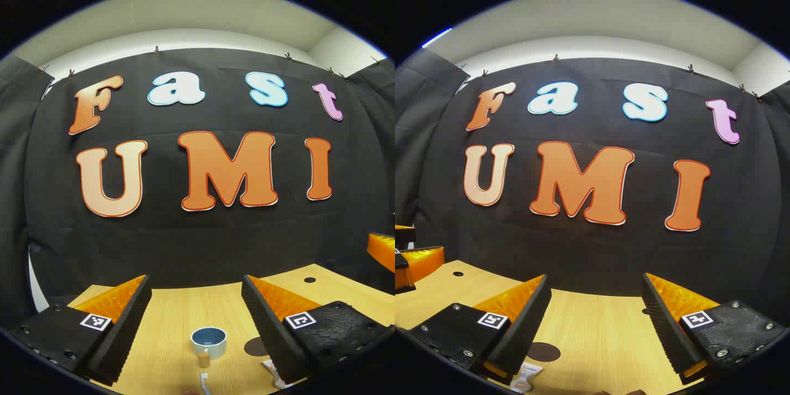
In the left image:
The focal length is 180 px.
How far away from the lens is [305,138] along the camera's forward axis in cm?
73.7

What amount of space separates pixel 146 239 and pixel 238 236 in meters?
0.400

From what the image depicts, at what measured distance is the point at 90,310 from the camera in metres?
0.068

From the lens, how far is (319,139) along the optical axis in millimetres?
756

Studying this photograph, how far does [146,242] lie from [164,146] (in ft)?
1.540

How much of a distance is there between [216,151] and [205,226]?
1.179 ft

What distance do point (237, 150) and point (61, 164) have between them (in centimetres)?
85.2

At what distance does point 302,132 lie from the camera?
0.735 metres

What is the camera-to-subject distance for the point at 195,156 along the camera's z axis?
68.8 cm

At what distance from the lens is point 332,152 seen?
776mm

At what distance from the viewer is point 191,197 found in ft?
2.257

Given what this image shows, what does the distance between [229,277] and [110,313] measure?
0.770 meters

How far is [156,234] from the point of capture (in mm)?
702

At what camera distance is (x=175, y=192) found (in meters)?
0.702

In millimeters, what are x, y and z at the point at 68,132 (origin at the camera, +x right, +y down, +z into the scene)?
(-664, -385, 650)

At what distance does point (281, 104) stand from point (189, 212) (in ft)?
2.558

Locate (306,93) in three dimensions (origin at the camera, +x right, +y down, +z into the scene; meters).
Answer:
(0.693, -0.750, 0.741)

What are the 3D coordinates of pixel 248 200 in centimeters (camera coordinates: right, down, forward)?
(21.3, 1.1, 69.9)
